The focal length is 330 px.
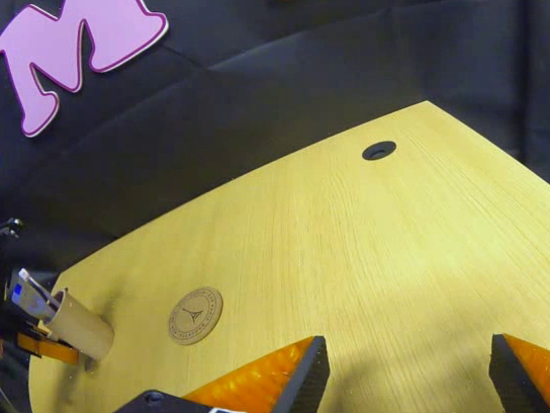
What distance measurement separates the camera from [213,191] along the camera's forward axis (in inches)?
24.73

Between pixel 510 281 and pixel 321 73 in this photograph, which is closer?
pixel 510 281

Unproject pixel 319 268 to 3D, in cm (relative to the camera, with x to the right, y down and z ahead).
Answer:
(4.3, 7.1, 32.0)

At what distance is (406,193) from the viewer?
0.34m

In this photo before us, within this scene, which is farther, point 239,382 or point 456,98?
point 456,98

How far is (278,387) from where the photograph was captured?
0.11 metres

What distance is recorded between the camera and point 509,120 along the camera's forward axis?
0.48 m

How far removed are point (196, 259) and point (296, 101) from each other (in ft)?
1.08

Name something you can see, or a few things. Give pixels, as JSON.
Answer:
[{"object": "cup", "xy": [73, 322]}]

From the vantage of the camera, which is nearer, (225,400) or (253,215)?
(225,400)

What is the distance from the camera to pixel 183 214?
2.001ft

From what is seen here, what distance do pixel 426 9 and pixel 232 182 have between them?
0.49 meters

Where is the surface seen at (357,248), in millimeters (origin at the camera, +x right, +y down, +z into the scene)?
(81, 48, 315)

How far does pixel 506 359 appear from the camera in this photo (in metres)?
0.09

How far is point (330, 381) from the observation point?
21.4 cm

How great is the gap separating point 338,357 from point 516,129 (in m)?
0.57

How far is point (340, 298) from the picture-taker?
0.905 ft

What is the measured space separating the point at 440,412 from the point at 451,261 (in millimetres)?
146
